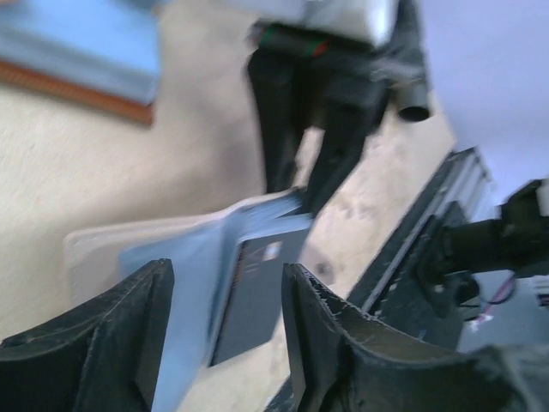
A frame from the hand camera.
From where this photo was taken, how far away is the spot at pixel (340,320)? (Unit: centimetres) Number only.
9
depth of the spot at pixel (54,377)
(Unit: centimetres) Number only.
5
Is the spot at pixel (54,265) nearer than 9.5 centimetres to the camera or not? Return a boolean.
False
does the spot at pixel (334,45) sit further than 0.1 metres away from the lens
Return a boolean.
True
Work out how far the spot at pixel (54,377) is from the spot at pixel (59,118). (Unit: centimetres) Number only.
20
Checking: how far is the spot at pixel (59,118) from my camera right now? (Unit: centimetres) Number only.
21
